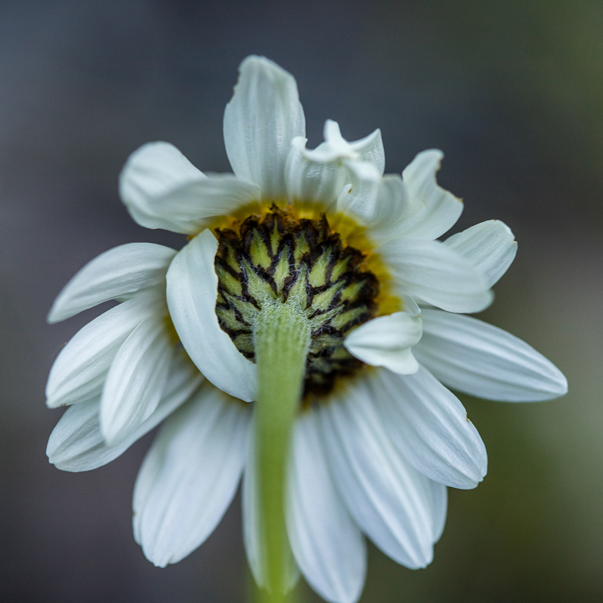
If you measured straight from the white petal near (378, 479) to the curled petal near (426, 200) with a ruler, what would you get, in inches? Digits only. 0.9
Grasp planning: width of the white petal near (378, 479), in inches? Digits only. 0.2
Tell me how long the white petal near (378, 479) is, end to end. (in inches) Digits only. 0.6
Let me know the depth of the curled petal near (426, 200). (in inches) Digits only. 2.4
